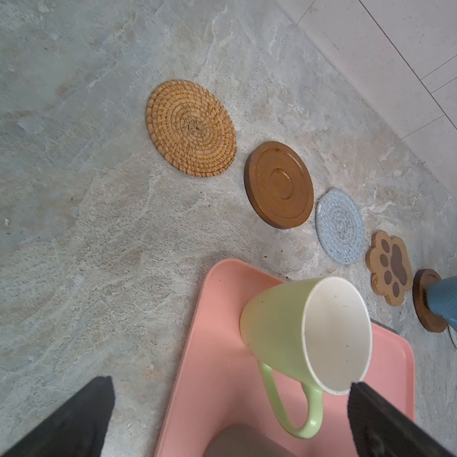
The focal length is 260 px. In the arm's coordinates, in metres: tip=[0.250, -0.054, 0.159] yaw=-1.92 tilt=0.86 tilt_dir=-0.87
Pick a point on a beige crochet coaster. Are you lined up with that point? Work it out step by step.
Beige crochet coaster: at (189, 121)
Spot straight below the gripper: (139, 347)
Gap right in the image ≈ 0.033 m
Gap up in the image ≈ 0.220 m
Image right, in the arm's axes = (cos(yaw), sin(yaw)) = (cos(-1.92), sin(-1.92)) = (-0.342, -0.940)
Image up, in the arm's axes = (-sin(yaw), cos(yaw)) = (0.940, -0.342)
Move = gap right × image right + gap up × image up = 0.033 × (-0.342, -0.940) + 0.220 × (0.940, -0.342) = (0.196, -0.106) m
New position = tip + move = (0.250, -0.054) + (0.196, -0.106) = (0.446, -0.160) m
Distance to move = √(0.196² + (-0.106)²) = 0.223 m
Lined up (within 0.02 m)? 0.223 ≥ 0.02, so no
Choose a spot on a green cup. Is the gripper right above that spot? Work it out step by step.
Green cup: at (318, 316)
Spot straight below the gripper: (139, 347)
Gap right in the image ≈ 0.154 m
Gap up in the image ≈ 0.022 m
Image right, in the arm's axes = (cos(yaw), sin(yaw)) = (cos(-1.92), sin(-1.92)) = (-0.342, -0.940)
Image up, in the arm's axes = (-sin(yaw), cos(yaw)) = (0.940, -0.342)
Move = gap right × image right + gap up × image up = 0.154 × (-0.342, -0.940) + 0.022 × (0.940, -0.342) = (-0.032, -0.152) m
New position = tip + move = (0.250, -0.054) + (-0.032, -0.152) = (0.218, -0.206) m
Distance to move = √((-0.032)² + (-0.152)²) = 0.155 m
Lined up (within 0.02 m)? 0.155 ≥ 0.02, so no
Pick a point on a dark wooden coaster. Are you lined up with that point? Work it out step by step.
Dark wooden coaster: at (278, 183)
Spot straight below the gripper: (139, 347)
Gap right in the image ≈ 0.158 m
Gap up in the image ≈ 0.180 m
Image right, in the arm's axes = (cos(yaw), sin(yaw)) = (cos(-1.92), sin(-1.92)) = (-0.342, -0.940)
Image up, in the arm's axes = (-sin(yaw), cos(yaw)) = (0.940, -0.342)
Move = gap right × image right + gap up × image up = 0.158 × (-0.342, -0.940) + 0.180 × (0.940, -0.342) = (0.115, -0.210) m
New position = tip + move = (0.250, -0.054) + (0.115, -0.210) = (0.365, -0.264) m
Distance to move = √(0.115² + (-0.210)²) = 0.239 m
Lined up (within 0.02 m)? 0.239 ≥ 0.02, so no
